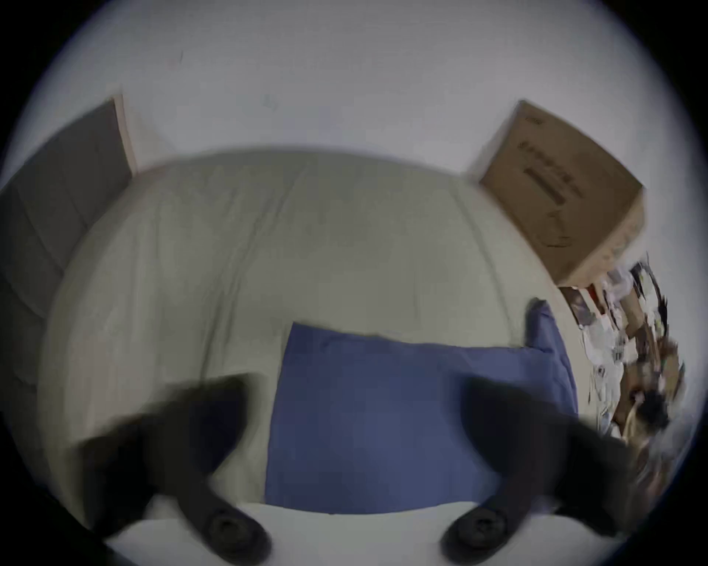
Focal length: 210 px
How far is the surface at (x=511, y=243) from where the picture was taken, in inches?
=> About 20.3 inches
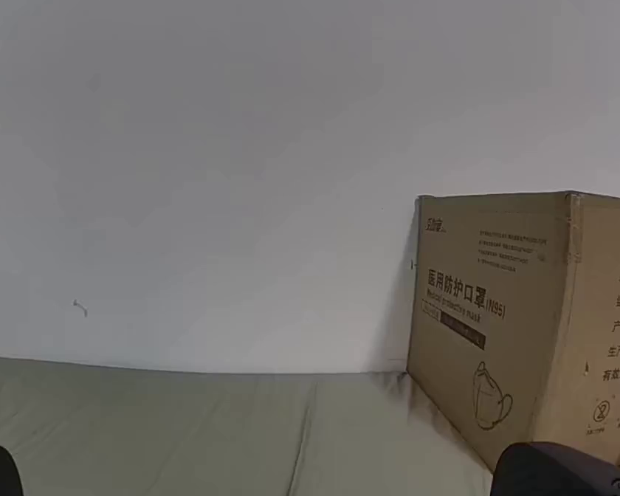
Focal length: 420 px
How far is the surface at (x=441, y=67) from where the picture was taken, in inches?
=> About 43.4 inches
